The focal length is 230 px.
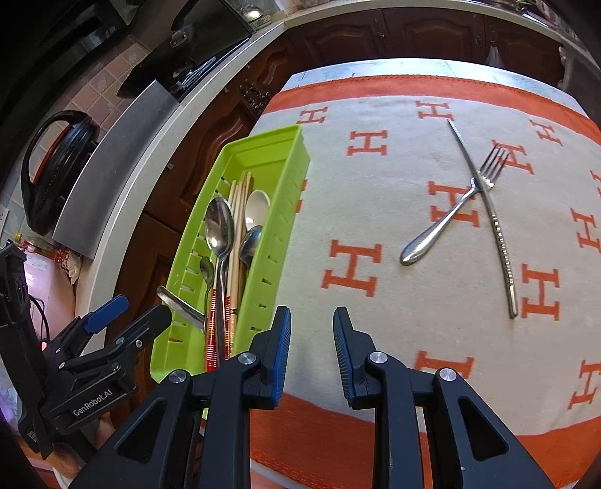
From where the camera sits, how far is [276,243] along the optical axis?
20.3 cm

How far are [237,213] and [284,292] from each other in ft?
0.348

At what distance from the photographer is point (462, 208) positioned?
0.170 metres

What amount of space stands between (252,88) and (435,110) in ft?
1.589

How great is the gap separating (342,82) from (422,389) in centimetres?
42.5

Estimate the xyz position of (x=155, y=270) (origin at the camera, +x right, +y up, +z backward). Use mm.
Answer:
(-274, -21, -337)

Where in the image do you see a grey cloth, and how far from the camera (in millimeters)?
[376, 300], 175 millimeters

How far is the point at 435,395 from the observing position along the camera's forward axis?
0.200 feet

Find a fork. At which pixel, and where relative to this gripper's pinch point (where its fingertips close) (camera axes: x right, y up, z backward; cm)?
(443, 222), offset (11.2, 6.7, -4.3)

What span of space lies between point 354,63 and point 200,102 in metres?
0.322

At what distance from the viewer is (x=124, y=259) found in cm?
27.7

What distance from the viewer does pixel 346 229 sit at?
208 mm

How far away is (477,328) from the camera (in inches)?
5.30

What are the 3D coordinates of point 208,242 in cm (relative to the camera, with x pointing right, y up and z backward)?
(-10.9, 1.7, -22.8)

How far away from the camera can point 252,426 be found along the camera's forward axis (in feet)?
0.552

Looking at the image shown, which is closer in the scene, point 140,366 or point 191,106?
point 140,366

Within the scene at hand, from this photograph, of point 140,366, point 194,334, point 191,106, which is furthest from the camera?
point 191,106

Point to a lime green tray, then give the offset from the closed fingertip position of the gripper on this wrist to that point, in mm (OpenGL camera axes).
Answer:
(271,233), offset (-35, 58, -62)

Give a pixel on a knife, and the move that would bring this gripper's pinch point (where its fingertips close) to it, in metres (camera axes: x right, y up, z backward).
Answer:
[496,229], offset (0.158, 0.062, -0.021)

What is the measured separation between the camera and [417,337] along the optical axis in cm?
15.2

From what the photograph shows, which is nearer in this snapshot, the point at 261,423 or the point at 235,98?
the point at 261,423
